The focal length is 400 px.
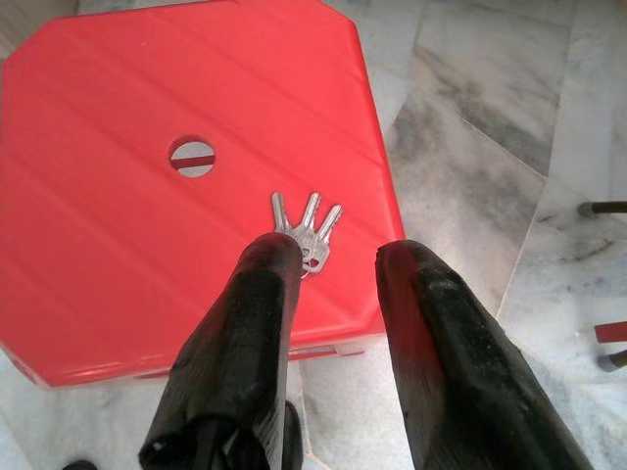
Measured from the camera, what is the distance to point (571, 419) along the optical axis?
0.643 metres

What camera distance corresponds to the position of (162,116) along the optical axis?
10.99 inches

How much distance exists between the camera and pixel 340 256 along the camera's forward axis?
25.4cm

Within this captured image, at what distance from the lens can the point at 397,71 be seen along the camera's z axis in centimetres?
82.3

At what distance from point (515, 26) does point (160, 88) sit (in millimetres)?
874

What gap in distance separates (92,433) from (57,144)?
0.545m

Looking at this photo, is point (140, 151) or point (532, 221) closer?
point (140, 151)

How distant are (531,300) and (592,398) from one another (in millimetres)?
180

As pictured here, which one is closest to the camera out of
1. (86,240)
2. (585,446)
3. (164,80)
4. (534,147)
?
(86,240)

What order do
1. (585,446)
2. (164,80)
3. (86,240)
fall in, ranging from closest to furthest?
(86,240) → (164,80) → (585,446)

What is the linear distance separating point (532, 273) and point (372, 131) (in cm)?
57.5

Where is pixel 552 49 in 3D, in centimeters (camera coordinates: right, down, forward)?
(52.4, -39.3, 84.7)

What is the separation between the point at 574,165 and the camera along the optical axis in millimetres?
764

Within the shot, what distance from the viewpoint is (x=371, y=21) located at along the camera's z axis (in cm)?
86.0

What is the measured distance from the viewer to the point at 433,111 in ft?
2.612

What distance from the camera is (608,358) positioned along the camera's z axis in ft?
2.129

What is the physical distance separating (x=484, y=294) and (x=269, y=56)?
1.893 feet

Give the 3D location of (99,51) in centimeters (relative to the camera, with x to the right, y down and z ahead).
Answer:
(-15.8, -13.4, 29.5)

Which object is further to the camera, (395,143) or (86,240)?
(395,143)

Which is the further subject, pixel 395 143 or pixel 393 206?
pixel 395 143

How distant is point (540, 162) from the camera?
0.765 meters

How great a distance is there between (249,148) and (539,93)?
2.569ft

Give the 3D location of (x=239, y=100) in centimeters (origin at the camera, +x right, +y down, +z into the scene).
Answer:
(-5.1, -9.4, 28.3)
